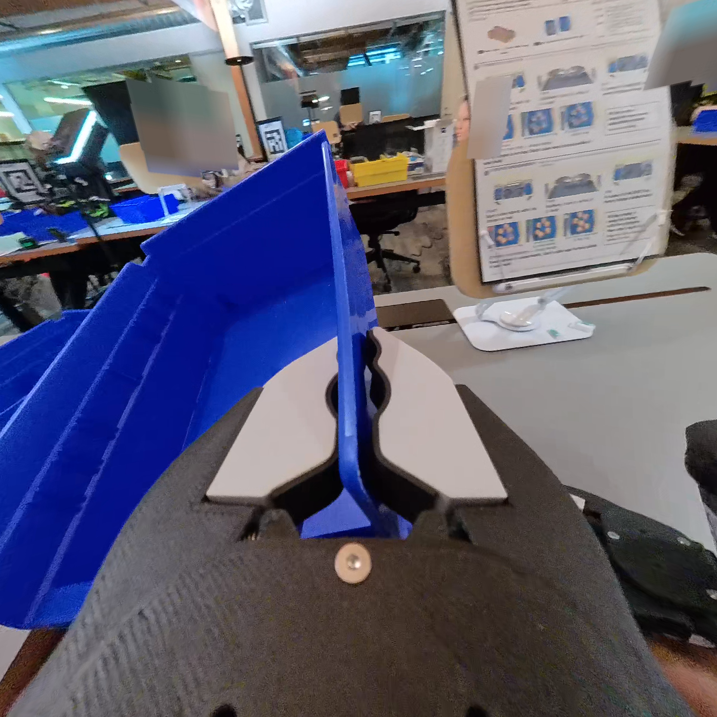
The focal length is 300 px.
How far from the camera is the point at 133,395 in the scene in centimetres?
23.6

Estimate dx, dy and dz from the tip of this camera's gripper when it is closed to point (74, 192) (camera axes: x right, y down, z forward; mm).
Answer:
(-1405, -814, 1344)

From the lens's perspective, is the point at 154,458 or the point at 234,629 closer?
the point at 234,629

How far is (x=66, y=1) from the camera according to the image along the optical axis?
4580 millimetres

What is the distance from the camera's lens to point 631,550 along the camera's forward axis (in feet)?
0.577

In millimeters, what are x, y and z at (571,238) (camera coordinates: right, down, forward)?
(326, -184, 460)

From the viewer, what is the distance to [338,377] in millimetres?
94

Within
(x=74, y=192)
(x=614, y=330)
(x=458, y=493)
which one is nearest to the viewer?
(x=458, y=493)

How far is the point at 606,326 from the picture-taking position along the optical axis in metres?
0.584

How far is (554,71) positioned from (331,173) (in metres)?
0.473

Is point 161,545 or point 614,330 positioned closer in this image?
point 161,545

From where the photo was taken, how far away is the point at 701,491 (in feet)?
0.540

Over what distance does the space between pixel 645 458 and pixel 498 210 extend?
1.260 feet

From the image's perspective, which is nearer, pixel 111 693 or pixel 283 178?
pixel 111 693

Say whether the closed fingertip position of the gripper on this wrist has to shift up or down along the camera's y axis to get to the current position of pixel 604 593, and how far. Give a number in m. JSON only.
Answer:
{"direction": "down", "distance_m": 0.048}

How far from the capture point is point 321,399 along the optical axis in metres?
0.091

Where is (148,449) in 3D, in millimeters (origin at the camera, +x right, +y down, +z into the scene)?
(-161, 70, 231)

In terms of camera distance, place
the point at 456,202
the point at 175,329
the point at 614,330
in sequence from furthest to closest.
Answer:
the point at 614,330 → the point at 456,202 → the point at 175,329

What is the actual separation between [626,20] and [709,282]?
1.814 ft

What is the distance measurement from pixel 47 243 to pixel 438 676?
8.738ft

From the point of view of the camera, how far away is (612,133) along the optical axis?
43.5 centimetres

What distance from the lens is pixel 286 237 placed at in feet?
0.985

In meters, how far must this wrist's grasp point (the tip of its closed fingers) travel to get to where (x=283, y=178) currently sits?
0.204

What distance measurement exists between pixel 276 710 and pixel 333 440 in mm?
46

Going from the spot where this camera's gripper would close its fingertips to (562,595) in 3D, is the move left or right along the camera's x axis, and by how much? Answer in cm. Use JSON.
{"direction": "right", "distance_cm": 3.5}

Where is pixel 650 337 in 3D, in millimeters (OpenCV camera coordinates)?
(530, -39, 545)

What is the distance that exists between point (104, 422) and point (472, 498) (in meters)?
0.252
